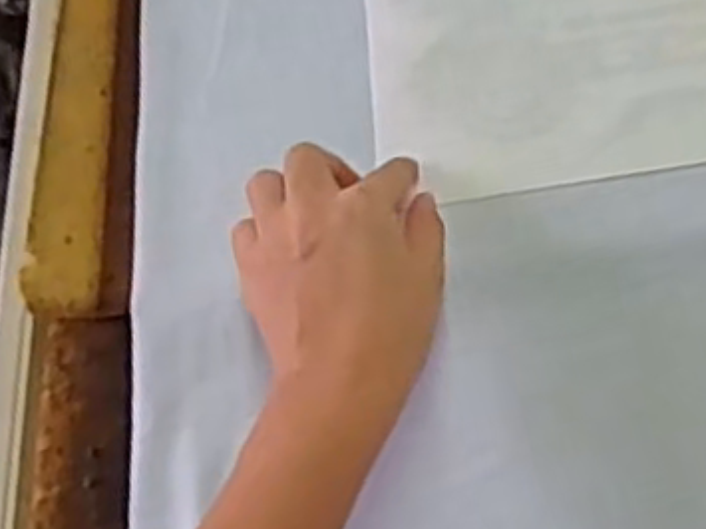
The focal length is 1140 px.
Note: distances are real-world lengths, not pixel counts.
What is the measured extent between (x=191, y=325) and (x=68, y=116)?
0.442 feet

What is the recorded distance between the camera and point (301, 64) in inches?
24.25

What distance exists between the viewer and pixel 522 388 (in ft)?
1.666

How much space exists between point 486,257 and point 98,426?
18.2 centimetres

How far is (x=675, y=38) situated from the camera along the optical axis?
57.7 cm

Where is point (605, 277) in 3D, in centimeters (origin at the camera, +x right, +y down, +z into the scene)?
(11.5, 0.7, 51.9)

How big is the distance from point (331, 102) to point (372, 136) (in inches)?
1.23

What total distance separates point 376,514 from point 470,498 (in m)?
0.039

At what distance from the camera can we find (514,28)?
0.597m

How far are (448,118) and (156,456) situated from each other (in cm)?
20.5

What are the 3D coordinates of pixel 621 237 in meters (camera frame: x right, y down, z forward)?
(0.125, -0.012, 0.527)

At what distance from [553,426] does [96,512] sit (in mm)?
193

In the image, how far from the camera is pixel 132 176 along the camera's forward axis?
1.989ft

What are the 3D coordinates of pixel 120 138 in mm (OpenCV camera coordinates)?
(-112, -65, 615)

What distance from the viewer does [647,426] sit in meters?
0.485

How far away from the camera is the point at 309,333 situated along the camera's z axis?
1.538 feet

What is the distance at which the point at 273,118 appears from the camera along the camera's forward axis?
603 millimetres

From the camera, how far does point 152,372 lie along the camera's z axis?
55.4 cm
